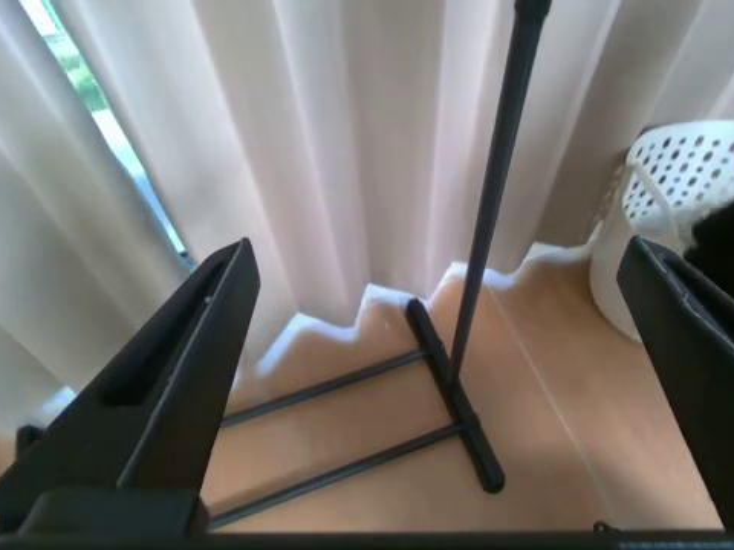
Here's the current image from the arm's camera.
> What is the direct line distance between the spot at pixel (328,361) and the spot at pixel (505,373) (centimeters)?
about 36.6 cm
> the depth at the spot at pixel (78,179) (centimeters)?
about 58.5 cm
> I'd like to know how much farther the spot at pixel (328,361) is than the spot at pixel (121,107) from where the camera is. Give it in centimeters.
about 52.8 cm
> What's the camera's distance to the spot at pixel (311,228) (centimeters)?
about 78.3 cm
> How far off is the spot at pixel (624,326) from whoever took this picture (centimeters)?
about 101.6 cm
